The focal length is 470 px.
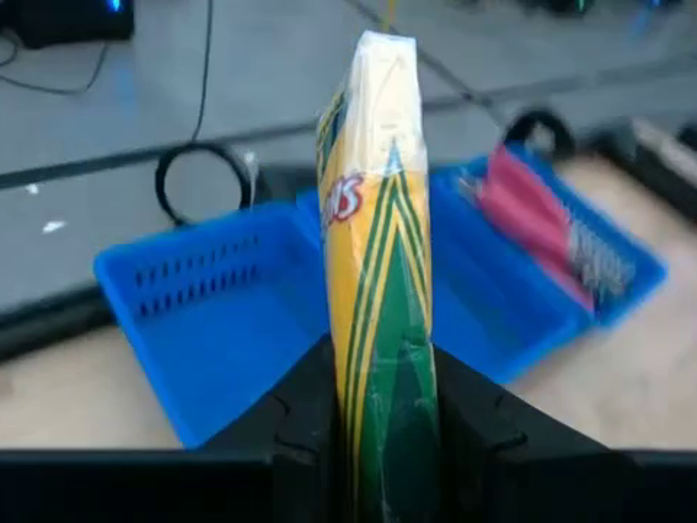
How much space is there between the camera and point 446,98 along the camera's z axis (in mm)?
2329

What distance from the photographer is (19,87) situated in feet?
5.373

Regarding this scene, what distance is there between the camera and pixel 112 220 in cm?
137.0

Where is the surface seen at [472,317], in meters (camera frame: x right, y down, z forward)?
(0.087, 0.039, 0.336)

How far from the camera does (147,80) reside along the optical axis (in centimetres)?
188.9

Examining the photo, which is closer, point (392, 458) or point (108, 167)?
point (392, 458)

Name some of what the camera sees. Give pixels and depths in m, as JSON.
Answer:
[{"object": "yellow-orange packet", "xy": [381, 218], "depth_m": 0.081}]

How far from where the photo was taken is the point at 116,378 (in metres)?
0.238

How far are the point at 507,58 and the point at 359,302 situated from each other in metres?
3.272

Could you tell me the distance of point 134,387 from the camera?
238 millimetres

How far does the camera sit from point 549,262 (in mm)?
325

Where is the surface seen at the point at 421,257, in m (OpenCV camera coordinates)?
(0.012, -0.001, 0.080)

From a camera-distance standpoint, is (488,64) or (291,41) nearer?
(291,41)

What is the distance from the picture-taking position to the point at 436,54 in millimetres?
2697

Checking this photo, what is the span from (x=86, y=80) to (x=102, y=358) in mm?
1924

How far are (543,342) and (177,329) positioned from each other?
0.679ft

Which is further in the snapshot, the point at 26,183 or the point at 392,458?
the point at 26,183

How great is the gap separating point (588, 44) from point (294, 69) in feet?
8.227
